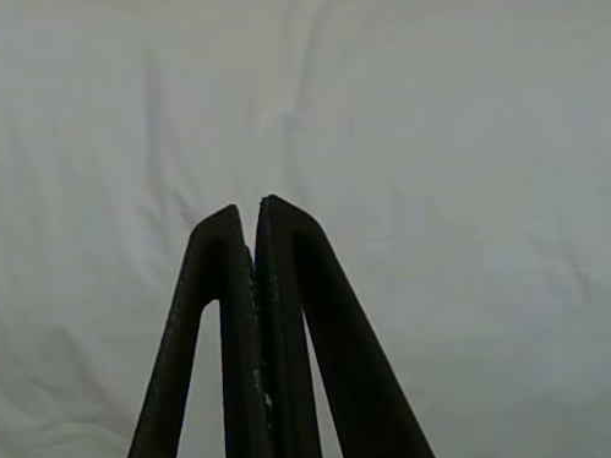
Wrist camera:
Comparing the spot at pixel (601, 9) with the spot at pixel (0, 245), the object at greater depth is the spot at pixel (601, 9).
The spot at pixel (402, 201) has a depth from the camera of 18.9 inches.
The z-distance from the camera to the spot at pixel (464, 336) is 18.2 inches.
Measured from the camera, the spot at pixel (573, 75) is 20.8 inches away.
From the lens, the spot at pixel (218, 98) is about 19.8 inches away.
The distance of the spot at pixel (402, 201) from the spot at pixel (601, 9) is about 9.1 inches.
